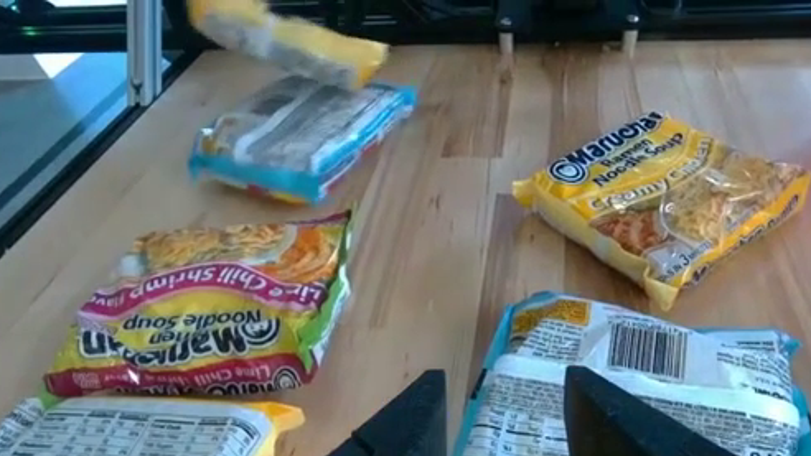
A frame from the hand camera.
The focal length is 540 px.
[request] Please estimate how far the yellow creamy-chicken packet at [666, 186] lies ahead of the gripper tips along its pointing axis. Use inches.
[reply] 7.8
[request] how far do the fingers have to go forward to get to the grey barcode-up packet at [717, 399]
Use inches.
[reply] 3.2
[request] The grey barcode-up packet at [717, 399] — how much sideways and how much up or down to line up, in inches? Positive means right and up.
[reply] [3.4, -2.1]
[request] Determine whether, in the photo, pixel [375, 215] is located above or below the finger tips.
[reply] above
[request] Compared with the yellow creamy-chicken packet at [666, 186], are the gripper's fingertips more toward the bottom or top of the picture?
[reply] bottom
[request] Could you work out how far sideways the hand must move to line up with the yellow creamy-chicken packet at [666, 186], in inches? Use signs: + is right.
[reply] 4.0
